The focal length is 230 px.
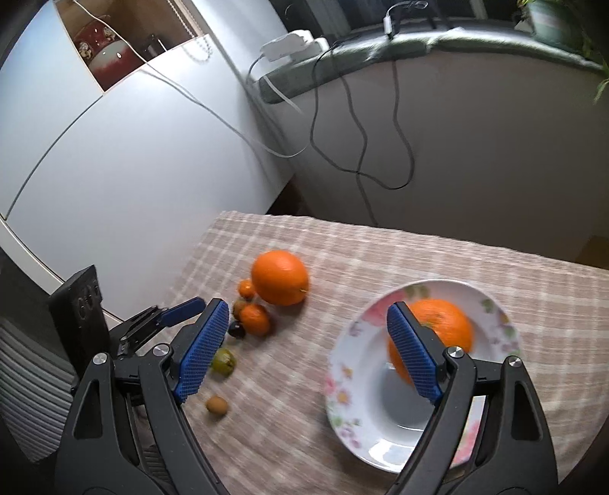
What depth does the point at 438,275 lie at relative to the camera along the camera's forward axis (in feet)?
0.75

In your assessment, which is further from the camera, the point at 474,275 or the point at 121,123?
the point at 121,123

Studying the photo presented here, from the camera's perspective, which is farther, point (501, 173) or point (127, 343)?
point (501, 173)

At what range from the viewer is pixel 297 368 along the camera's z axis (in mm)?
233

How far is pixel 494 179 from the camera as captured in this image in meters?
0.38

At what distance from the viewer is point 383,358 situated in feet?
0.64

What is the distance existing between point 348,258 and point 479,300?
17.1 cm

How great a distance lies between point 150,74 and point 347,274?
54.7 centimetres

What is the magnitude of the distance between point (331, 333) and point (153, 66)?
599 millimetres

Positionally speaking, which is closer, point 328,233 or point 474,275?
point 474,275

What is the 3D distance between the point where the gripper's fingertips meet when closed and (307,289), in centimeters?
14.1

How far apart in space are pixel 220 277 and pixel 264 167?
0.37 m

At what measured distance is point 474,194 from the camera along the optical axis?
448mm

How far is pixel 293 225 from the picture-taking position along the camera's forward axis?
0.38 meters

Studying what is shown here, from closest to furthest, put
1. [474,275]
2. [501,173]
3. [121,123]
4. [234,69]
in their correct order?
[474,275] → [121,123] → [501,173] → [234,69]

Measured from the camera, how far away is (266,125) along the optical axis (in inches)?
23.93

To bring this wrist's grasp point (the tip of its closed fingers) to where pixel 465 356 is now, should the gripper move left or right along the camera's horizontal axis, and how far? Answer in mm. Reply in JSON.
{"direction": "right", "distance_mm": 58}

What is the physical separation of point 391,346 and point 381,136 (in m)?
0.44

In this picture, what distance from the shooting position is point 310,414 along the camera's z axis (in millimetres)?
192

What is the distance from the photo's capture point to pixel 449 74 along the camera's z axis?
0.28 m

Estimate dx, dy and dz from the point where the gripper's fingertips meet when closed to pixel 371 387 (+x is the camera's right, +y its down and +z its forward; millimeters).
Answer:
(60, 99, 52)

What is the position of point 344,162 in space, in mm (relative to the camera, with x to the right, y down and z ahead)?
(100, -201, 573)

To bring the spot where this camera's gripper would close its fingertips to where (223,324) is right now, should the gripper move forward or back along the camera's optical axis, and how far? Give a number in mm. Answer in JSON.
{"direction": "back", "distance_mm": 25}

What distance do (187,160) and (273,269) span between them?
36.3 cm

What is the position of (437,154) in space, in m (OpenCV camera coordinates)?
(0.288, -0.187, 0.431)

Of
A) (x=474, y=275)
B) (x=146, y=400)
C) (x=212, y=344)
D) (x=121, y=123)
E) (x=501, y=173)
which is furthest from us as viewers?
(x=501, y=173)

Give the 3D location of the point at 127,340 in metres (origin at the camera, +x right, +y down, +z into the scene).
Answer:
(-0.181, 0.102, 0.170)
